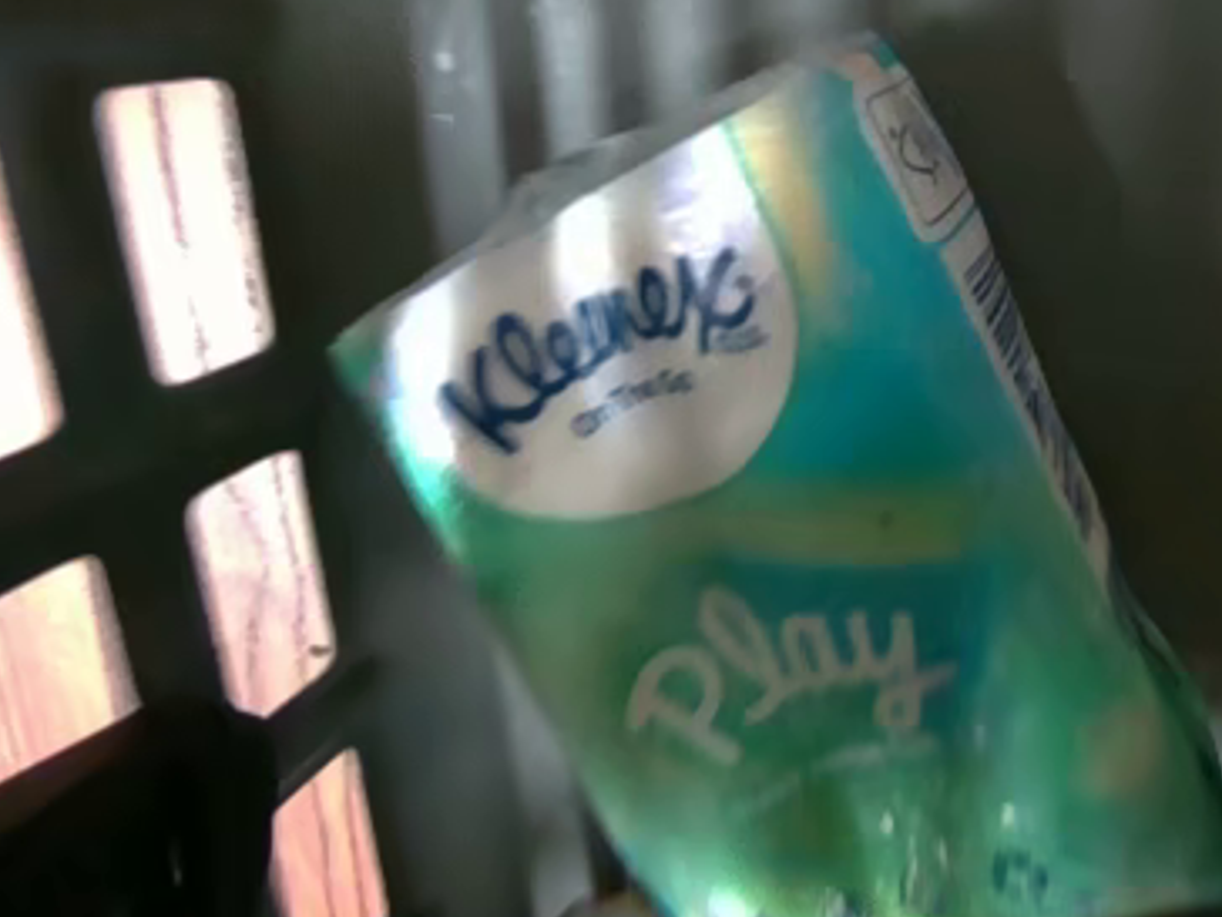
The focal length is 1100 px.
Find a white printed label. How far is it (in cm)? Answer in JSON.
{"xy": [592, 357], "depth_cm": 8.6}
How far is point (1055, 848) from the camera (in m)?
0.087
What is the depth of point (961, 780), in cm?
8.7
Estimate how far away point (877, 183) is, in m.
0.078
